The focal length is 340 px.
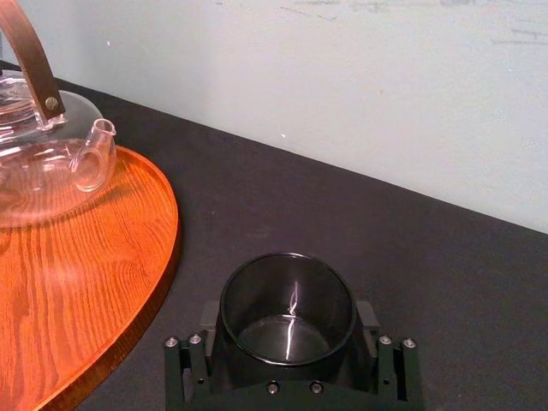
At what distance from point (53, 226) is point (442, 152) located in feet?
1.176

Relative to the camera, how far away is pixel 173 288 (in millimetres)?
245

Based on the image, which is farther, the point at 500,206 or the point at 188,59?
the point at 188,59

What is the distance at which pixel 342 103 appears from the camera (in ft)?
1.130

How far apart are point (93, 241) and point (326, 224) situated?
198mm

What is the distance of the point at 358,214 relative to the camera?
1.040ft

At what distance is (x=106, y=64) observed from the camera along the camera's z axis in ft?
1.653

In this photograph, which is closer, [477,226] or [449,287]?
[449,287]

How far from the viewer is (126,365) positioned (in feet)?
0.658

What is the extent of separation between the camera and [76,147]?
0.269 metres

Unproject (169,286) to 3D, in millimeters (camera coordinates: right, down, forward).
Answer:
(-78, 55, 245)

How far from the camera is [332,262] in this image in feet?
0.883

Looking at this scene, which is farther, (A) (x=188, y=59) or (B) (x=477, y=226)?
(A) (x=188, y=59)

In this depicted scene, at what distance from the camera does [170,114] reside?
1.586 feet

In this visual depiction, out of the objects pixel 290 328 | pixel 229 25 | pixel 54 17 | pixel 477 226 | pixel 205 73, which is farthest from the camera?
pixel 54 17

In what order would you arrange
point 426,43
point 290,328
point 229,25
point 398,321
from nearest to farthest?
point 290,328
point 398,321
point 426,43
point 229,25

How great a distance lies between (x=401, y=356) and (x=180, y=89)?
1.379 feet

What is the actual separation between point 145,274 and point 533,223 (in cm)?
34.6

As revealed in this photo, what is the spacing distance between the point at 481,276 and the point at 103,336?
276 mm

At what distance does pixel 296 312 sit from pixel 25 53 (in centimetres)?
24.6

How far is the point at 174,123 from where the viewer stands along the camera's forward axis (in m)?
0.460

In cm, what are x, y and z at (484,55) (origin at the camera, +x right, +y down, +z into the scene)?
(16.5, -12.3, 26.4)

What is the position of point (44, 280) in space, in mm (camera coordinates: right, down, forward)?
(-169, 51, 243)
